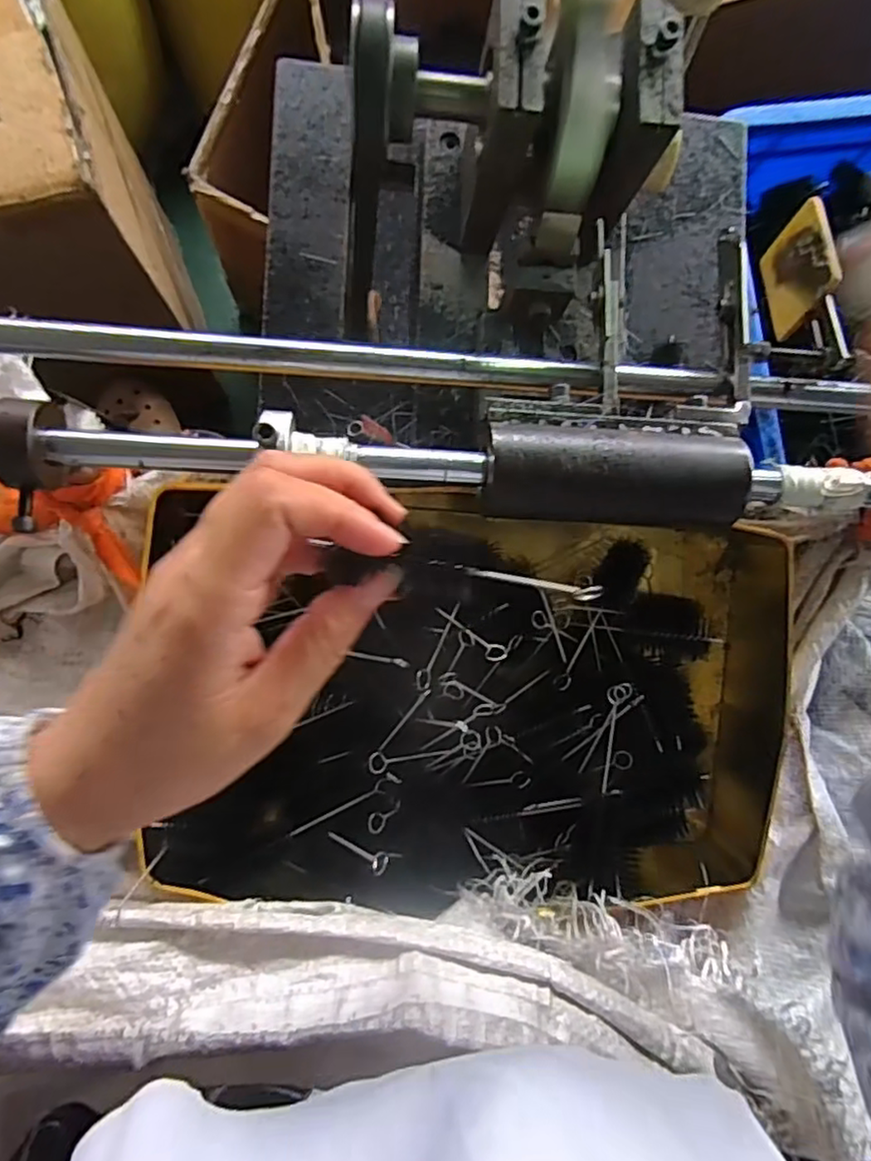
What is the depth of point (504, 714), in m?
0.339
